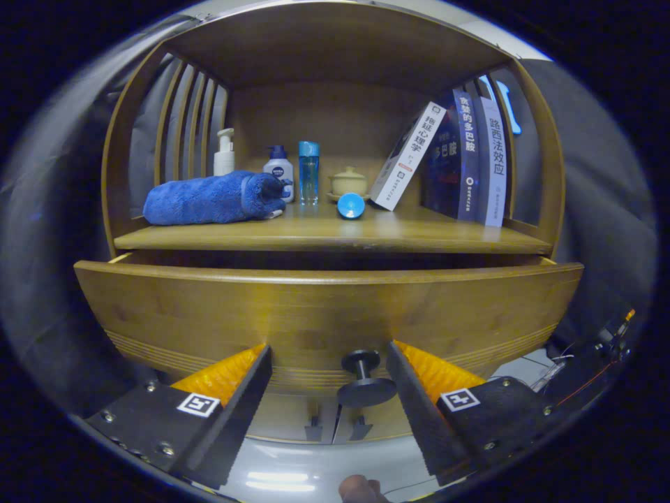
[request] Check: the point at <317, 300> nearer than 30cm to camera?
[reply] yes
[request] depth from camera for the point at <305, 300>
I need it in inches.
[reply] approx. 5.0in
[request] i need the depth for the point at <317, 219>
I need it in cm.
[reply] approx. 26.7cm
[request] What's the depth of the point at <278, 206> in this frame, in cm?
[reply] approx. 31.1cm
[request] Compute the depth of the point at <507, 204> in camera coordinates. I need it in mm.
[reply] approx. 284mm
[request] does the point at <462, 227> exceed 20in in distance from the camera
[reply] no
